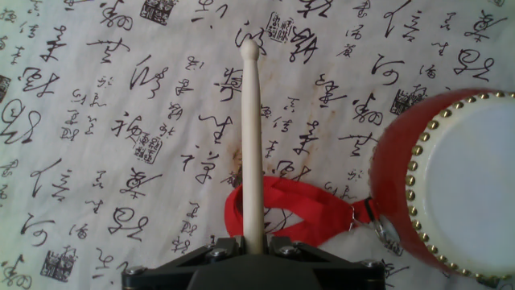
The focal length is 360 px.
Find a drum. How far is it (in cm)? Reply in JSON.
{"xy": [442, 167], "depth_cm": 30.9}
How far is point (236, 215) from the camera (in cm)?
39.3
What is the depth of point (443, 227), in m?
0.311
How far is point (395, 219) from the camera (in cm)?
34.1
